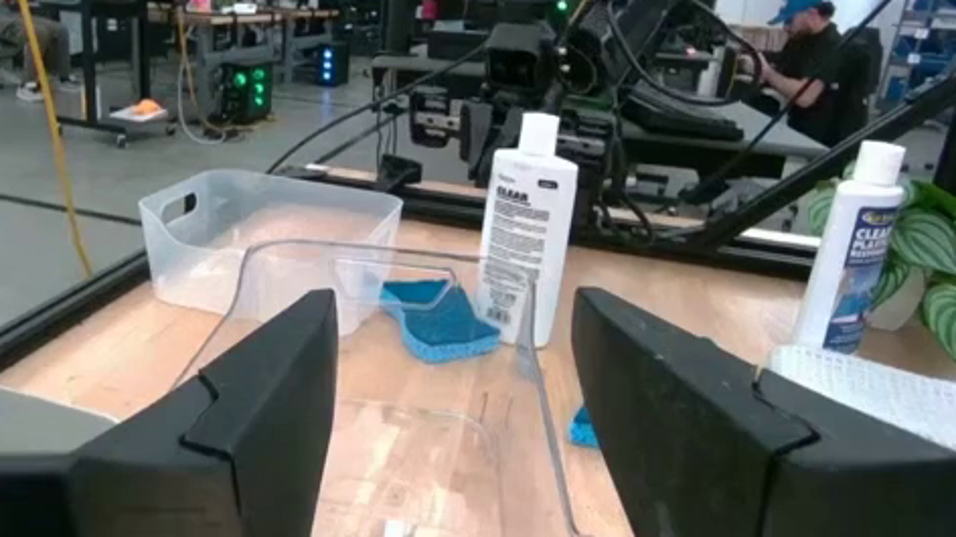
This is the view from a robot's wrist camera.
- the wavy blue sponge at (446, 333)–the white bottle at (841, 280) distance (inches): 11.8
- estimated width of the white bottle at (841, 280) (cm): 4.8
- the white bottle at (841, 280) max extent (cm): 15.8
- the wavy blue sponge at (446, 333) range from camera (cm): 50.6
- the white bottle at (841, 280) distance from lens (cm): 48.7
